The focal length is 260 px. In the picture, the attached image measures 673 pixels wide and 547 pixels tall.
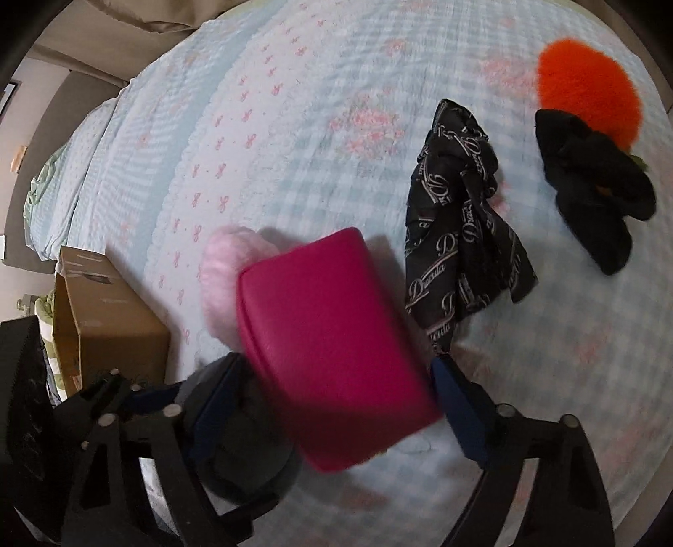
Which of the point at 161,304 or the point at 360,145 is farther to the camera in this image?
the point at 161,304

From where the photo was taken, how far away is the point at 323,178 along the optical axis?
0.492 ft

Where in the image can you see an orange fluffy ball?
[589,88]

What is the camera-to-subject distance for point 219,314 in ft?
0.395

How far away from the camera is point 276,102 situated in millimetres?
177

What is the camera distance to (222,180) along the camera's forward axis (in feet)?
0.623

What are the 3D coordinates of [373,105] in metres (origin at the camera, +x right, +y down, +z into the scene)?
(0.025, -0.118, 0.140)

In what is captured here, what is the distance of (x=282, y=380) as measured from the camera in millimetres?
90

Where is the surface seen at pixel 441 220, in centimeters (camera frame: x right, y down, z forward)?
(4.0, -2.4, 9.0)

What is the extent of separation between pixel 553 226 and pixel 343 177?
0.401 feet

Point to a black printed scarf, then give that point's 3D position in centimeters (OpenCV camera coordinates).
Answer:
(462, 235), at (4.9, -1.8, 8.9)

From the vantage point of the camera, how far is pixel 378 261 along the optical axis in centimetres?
13.1

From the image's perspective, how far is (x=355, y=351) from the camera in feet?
0.302

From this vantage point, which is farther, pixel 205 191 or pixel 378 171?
pixel 205 191

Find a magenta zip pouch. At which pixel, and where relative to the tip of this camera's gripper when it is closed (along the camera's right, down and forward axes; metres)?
(332, 344), offset (-0.002, -0.014, -0.036)

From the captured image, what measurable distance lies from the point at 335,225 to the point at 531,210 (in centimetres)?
10.8

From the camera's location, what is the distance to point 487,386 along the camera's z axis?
10.1 centimetres

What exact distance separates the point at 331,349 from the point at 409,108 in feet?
0.482

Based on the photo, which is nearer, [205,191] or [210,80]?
[205,191]

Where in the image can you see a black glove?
(589, 194)

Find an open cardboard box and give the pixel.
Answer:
(105,324)

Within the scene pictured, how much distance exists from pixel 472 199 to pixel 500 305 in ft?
0.170
